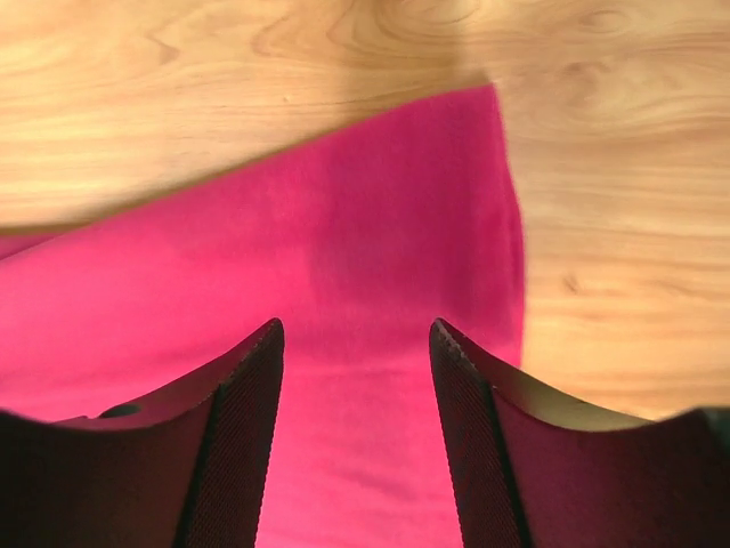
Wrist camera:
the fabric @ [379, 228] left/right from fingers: Right 8 mm.
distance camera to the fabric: 166 mm.
